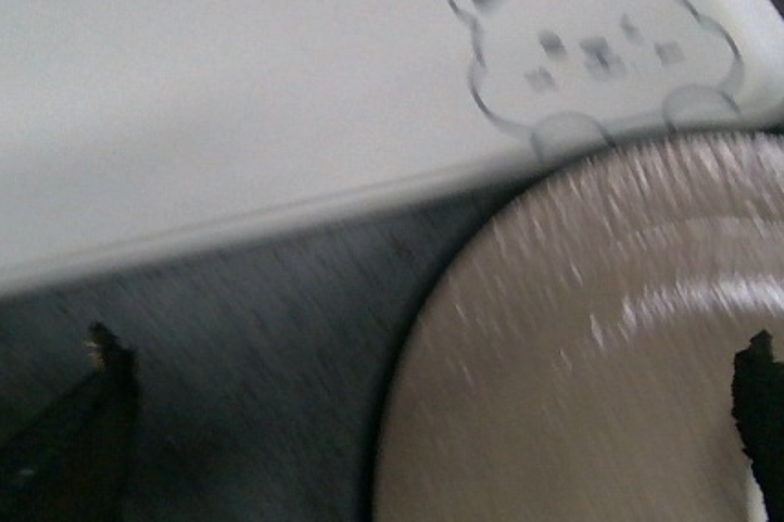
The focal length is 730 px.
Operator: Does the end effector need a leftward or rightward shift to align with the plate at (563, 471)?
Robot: That's right.
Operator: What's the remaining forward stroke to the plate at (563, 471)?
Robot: 5.8 centimetres from the fingertips.
